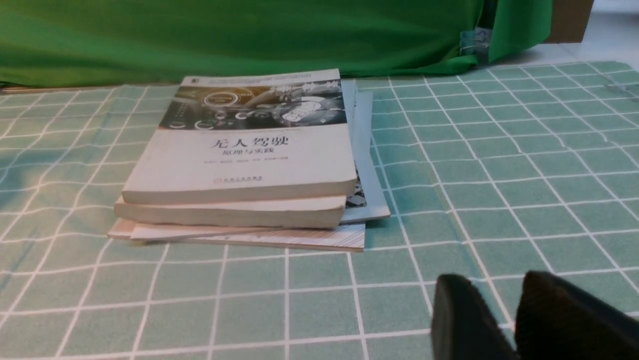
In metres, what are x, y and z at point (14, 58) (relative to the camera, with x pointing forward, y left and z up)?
(0.590, 0.410, 0.169)

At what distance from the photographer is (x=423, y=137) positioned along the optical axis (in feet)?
1.60

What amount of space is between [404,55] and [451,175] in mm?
246

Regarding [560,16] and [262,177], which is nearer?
[262,177]

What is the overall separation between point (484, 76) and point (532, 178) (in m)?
0.24

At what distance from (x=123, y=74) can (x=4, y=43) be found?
147mm

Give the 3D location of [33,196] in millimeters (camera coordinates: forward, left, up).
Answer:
(427, 278, -7)

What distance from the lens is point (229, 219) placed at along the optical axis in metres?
0.35

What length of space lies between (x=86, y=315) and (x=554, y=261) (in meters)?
0.33

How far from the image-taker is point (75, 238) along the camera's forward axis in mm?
377

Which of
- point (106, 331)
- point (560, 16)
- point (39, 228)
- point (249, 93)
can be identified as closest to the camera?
point (106, 331)

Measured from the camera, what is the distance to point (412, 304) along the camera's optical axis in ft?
0.99

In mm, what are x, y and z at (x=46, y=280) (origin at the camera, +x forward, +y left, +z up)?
(338, 210, -69)

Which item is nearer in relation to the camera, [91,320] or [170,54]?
[91,320]

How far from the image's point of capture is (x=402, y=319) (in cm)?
29.3

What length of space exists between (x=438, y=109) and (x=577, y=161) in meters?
0.17

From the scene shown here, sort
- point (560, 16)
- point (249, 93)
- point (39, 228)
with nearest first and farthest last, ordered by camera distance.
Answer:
point (39, 228) → point (249, 93) → point (560, 16)

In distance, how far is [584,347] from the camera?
0.08 metres

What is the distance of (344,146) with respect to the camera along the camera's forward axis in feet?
1.28

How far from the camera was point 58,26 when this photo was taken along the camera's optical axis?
23.01 inches

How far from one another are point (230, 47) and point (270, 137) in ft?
0.81

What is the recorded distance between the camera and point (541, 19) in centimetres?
60.3

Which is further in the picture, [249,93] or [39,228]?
[249,93]
